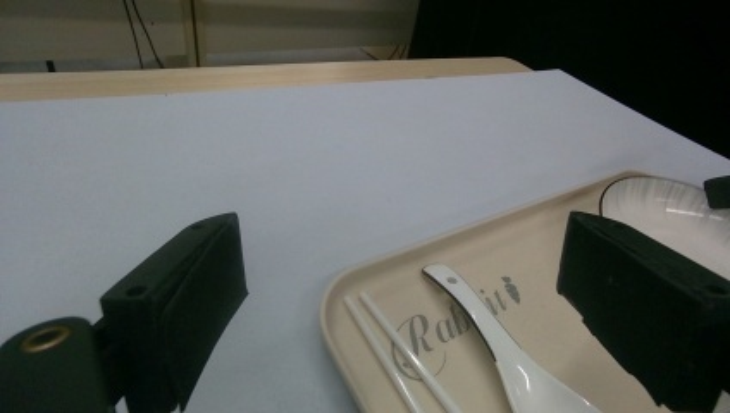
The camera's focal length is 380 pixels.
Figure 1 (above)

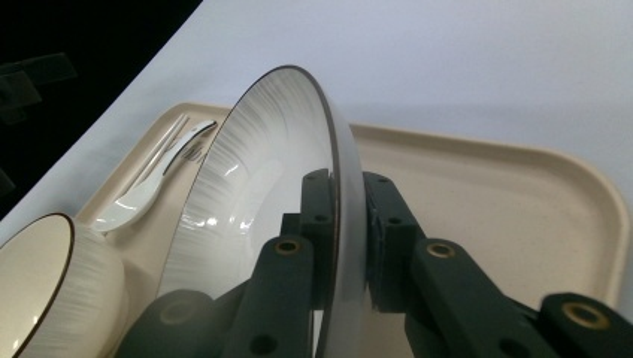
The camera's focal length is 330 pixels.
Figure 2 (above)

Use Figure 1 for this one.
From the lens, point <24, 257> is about 19.0 cm away.
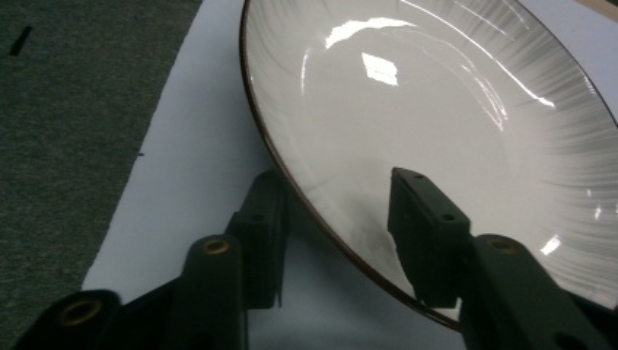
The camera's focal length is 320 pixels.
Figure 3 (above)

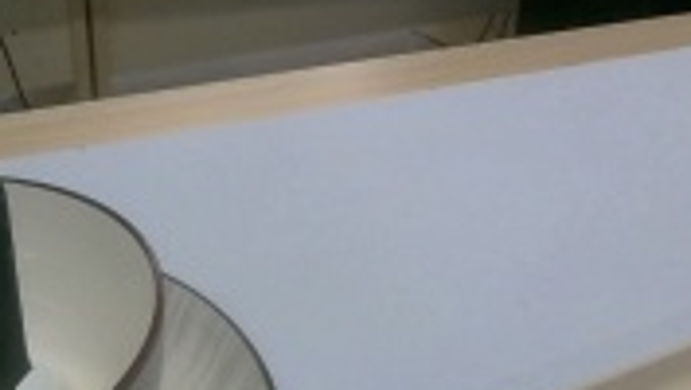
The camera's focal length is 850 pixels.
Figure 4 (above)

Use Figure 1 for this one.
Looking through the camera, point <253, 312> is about 19.2 cm away.
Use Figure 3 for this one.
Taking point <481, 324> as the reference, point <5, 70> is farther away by 65.9 cm.
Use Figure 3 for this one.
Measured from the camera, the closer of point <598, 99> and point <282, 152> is point <282, 152>.
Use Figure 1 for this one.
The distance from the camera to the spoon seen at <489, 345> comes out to 19.0 cm.
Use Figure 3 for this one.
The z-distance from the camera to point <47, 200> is 64.9 cm.
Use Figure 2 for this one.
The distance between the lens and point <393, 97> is 22.0 cm.
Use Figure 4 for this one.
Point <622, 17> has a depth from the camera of 157.2 cm.
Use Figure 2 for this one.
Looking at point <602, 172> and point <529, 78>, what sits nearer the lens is point <602, 172>.
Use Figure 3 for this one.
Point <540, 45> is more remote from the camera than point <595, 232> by 4.0 cm.
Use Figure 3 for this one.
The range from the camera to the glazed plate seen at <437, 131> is 15.0 cm.
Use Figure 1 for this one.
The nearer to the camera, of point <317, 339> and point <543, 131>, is point <317, 339>.
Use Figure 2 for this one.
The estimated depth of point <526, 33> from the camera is 19.7 cm.
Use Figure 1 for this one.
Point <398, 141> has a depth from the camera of 34.7 cm.
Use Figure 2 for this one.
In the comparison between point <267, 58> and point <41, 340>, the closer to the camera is point <41, 340>.
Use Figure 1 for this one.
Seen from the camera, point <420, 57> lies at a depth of 145.9 cm.
